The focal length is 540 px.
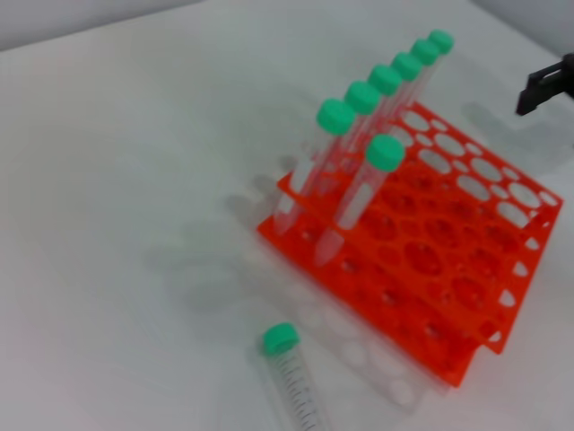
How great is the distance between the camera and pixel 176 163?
407 mm

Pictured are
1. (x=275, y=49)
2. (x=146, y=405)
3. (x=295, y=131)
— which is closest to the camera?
(x=146, y=405)

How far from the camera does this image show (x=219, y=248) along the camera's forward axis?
369 mm

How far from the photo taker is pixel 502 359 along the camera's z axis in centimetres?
39.5

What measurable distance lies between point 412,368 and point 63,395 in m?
0.213

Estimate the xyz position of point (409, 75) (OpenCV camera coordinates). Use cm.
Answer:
(9.2, -10.2, 39.4)

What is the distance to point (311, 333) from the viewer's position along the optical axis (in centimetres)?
35.1

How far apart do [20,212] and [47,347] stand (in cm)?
9.2

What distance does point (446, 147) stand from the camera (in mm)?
504

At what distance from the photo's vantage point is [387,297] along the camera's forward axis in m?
0.392

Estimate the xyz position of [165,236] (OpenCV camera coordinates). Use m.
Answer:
(-0.076, 0.012, 0.360)

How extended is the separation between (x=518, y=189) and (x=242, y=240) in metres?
0.296

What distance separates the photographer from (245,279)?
0.360 metres

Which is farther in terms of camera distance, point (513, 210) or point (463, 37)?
point (463, 37)

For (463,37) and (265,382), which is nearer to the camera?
(265,382)

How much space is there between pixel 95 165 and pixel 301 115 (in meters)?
0.205

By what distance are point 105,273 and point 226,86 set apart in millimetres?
234

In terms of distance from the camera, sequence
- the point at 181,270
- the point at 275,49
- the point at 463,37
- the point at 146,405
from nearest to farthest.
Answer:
the point at 146,405 < the point at 181,270 < the point at 275,49 < the point at 463,37

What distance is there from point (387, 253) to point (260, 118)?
0.626 ft

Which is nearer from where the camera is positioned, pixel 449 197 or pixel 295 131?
pixel 449 197

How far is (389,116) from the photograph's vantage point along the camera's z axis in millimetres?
431

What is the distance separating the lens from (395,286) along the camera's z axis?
38.9 cm

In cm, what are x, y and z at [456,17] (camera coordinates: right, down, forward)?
(26.1, -29.8, 82.0)
